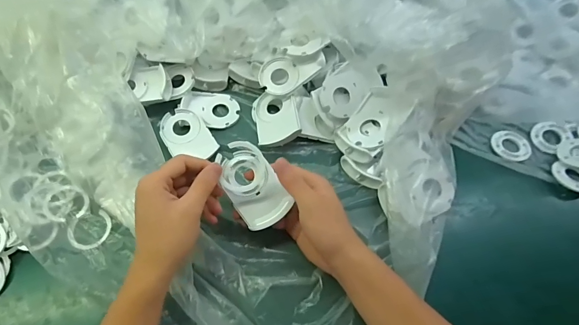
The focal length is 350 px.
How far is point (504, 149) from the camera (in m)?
0.428
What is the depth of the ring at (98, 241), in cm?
40.9
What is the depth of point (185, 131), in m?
0.451
